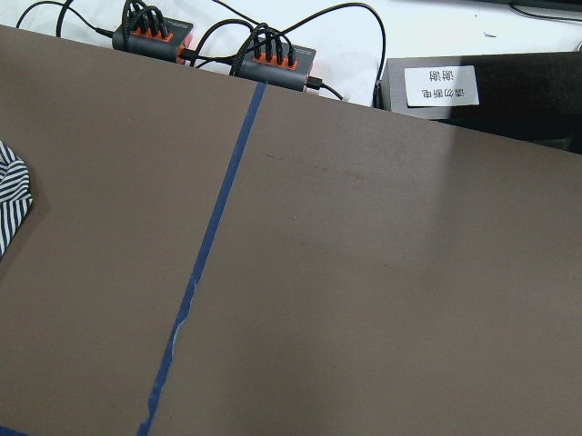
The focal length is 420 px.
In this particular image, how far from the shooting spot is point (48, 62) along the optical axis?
475 mm

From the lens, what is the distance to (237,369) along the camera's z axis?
1.274ft

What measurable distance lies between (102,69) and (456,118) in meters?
0.401

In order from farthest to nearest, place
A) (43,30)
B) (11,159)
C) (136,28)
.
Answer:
(43,30) → (136,28) → (11,159)

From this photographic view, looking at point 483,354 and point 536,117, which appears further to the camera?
point 536,117

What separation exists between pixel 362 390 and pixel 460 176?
0.227m

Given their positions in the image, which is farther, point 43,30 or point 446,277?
point 43,30

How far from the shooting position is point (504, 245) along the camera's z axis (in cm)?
40.4

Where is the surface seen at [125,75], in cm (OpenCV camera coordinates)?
(-18.5, -15.6, 46.6)

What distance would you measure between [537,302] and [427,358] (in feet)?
0.380

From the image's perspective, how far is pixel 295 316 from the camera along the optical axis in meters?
0.397

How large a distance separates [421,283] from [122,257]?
29.3 centimetres

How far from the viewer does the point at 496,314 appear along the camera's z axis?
390 mm

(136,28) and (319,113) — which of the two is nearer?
(319,113)

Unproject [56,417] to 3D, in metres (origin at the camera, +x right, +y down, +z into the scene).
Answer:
(-0.217, 0.185, 0.386)

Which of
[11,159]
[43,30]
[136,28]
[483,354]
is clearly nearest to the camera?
[483,354]

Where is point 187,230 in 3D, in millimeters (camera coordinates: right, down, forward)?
(-105, 14, 422)

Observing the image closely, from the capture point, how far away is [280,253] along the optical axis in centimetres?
41.2

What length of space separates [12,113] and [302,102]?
321 mm

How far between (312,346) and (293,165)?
0.587ft

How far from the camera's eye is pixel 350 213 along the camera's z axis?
1.372 feet

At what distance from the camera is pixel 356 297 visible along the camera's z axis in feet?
1.309

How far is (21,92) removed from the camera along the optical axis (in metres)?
0.468
